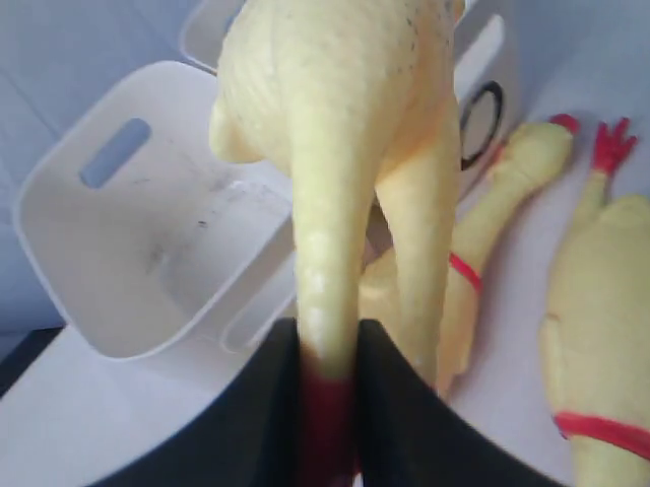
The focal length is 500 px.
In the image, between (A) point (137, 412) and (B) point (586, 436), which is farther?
(A) point (137, 412)

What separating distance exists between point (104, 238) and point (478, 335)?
0.317m

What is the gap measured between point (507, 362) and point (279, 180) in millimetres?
252

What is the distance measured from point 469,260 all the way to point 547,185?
10.5 cm

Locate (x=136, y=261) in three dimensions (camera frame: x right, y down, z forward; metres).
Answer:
(-0.175, 0.038, 0.469)

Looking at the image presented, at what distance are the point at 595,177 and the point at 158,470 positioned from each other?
1.213 feet

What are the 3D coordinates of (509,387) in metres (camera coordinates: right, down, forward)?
(0.115, 0.103, 0.312)

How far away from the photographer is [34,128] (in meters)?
0.553

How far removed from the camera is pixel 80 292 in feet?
1.124

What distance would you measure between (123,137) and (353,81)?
1.330 ft

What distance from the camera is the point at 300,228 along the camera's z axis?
10.2cm

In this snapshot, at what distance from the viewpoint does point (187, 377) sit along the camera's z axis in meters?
0.287

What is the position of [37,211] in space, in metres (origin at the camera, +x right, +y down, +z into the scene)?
(-0.223, -0.007, 0.393)

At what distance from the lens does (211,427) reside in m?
0.072

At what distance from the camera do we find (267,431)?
0.071 meters

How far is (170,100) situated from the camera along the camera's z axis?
0.439 metres

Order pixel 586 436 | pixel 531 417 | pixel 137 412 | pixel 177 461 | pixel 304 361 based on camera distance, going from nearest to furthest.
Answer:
pixel 177 461 < pixel 304 361 < pixel 586 436 < pixel 531 417 < pixel 137 412

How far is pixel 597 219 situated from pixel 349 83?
0.224 metres

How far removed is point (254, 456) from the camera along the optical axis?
0.210 feet

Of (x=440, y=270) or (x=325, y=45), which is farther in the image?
(x=440, y=270)

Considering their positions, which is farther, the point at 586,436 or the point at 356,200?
the point at 586,436

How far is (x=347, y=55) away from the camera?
101 mm

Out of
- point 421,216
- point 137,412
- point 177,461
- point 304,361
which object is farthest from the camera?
point 137,412
